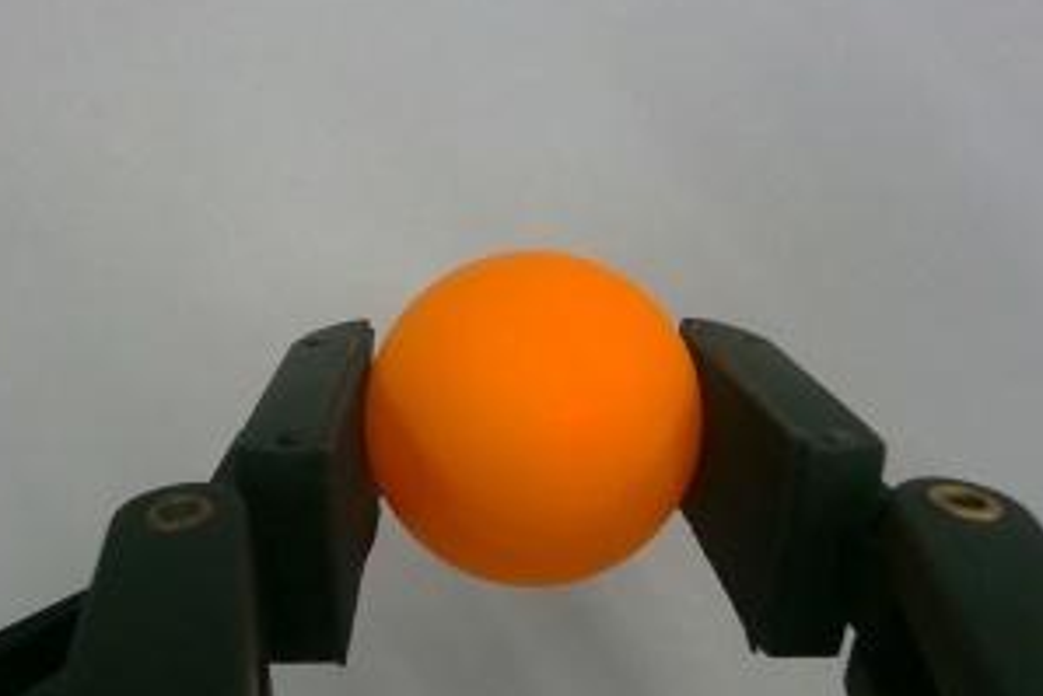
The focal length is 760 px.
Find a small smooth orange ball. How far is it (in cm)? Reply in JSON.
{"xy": [530, 407], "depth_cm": 8.7}
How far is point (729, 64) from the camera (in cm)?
17.4
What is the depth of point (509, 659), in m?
0.149
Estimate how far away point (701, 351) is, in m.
0.098
